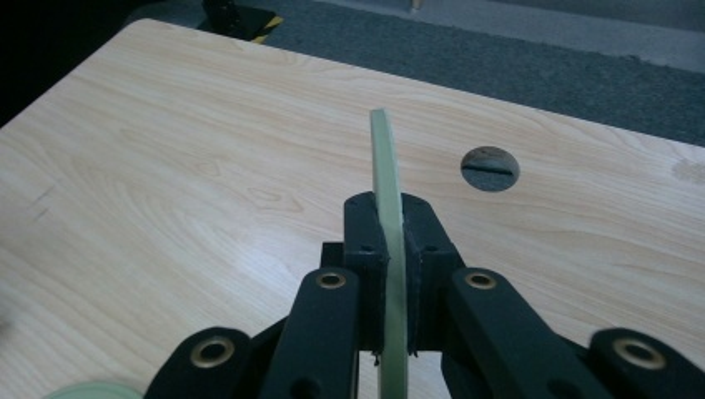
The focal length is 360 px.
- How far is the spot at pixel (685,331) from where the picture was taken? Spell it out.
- Twenty-three centimetres
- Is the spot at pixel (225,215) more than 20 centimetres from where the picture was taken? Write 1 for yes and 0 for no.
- 1
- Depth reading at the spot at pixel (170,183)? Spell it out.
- Thirty-six centimetres
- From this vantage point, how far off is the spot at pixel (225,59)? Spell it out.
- Forty-five centimetres
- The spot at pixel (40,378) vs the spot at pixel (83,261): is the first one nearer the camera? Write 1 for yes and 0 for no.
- 1
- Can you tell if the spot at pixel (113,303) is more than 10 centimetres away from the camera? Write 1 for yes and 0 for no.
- 1
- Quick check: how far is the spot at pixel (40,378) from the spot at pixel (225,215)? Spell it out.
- Eighteen centimetres
